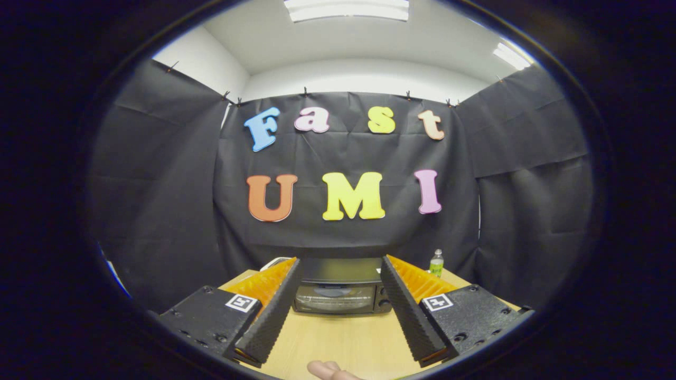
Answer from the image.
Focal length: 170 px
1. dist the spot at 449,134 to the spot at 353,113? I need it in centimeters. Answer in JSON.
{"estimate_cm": 77}
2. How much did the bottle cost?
The photo can't show what the bottle cost, so I can't tell.
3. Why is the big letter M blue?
The letter M isn't blue; it's yellow.
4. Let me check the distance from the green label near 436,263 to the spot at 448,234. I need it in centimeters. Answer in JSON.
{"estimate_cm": 47}
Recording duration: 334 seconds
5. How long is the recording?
The recording is 334 seconds long.
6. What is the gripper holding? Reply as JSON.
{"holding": null}
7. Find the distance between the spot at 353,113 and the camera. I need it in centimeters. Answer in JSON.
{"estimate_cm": 114}
